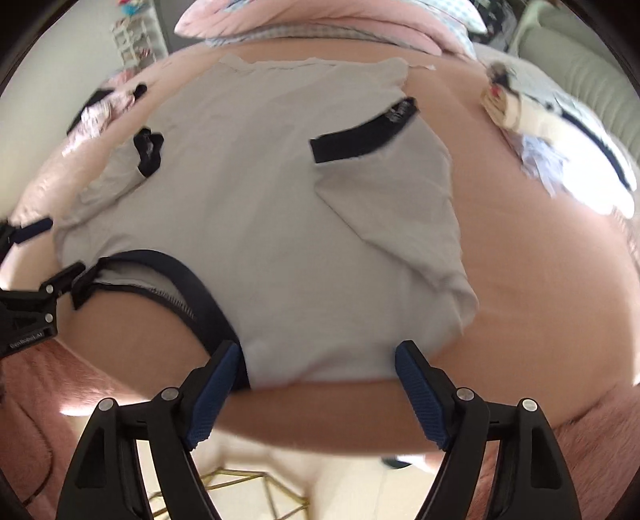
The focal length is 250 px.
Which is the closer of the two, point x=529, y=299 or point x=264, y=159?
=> Of point x=529, y=299 and point x=264, y=159, the lower depth value goes to point x=529, y=299.
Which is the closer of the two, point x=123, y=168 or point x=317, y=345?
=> Of point x=123, y=168 and point x=317, y=345, the lower depth value goes to point x=317, y=345.
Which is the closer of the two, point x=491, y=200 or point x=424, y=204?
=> Of point x=491, y=200 and point x=424, y=204, the lower depth value goes to point x=424, y=204.
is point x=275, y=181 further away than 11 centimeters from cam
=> Yes.
